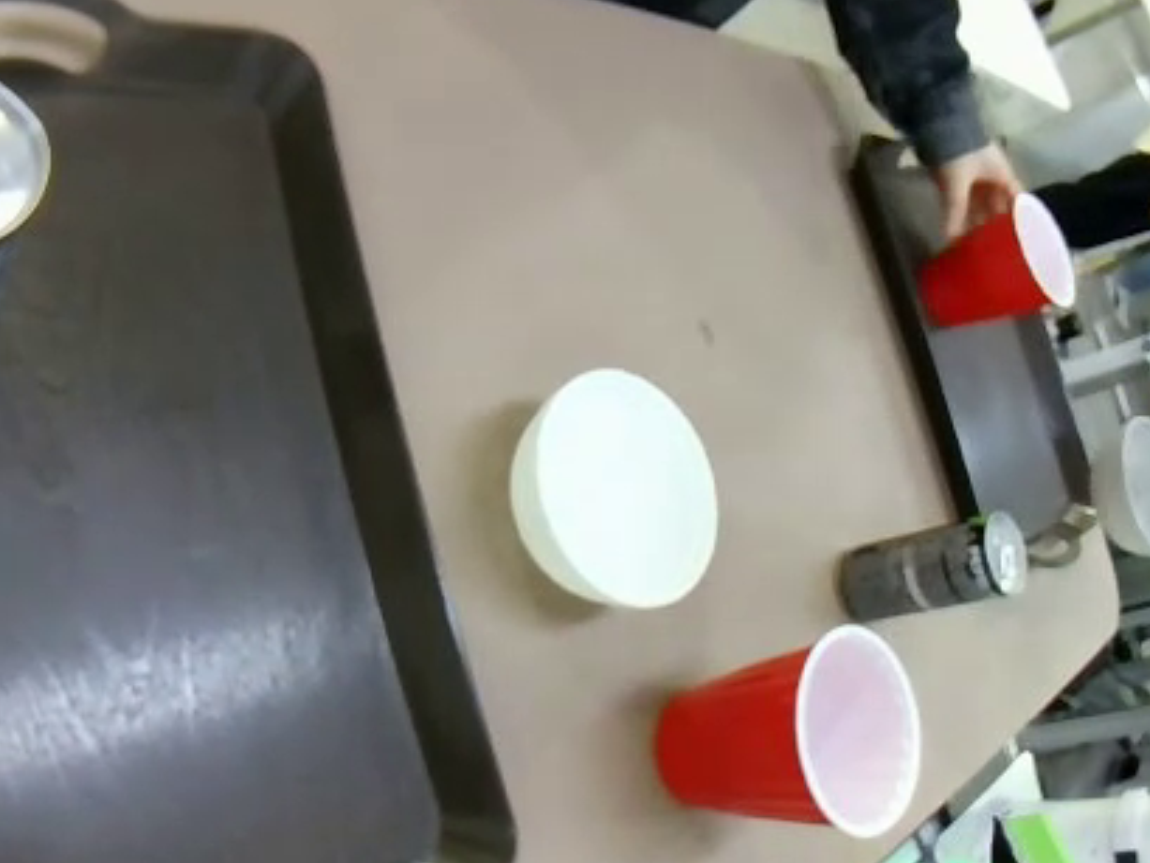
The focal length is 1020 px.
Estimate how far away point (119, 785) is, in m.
0.310
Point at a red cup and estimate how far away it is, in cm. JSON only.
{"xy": [760, 757], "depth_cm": 44.2}
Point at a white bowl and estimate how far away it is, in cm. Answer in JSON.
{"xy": [617, 501], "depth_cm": 45.9}
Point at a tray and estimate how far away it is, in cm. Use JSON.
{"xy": [122, 698], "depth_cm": 31.8}
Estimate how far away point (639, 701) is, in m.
0.503
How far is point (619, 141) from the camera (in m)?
0.600
